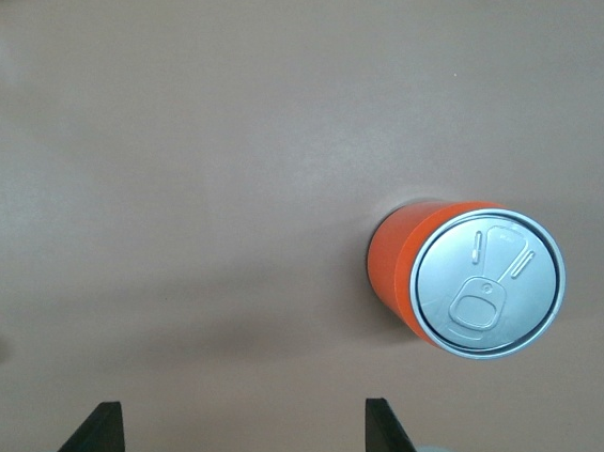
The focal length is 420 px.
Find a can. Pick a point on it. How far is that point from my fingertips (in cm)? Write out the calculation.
Where the fingertips would meet: at (244, 406), depth ≈ 16.4 cm
Can: at (469, 273), depth ≈ 44.3 cm
Ahead = object depth - fingertip depth = 44.3 - 16.4 = 27.9 cm
Right of the fingertips ≈ 22.3 cm
Down from the fingertips ≈ -4.1 cm
Straight-line distance = √(ahead² + right² + down²) = √(27.9² + 22.3² + (-4.1)²) = 36.0 cm
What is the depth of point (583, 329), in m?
0.65
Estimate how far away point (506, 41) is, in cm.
60.4
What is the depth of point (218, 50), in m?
0.63
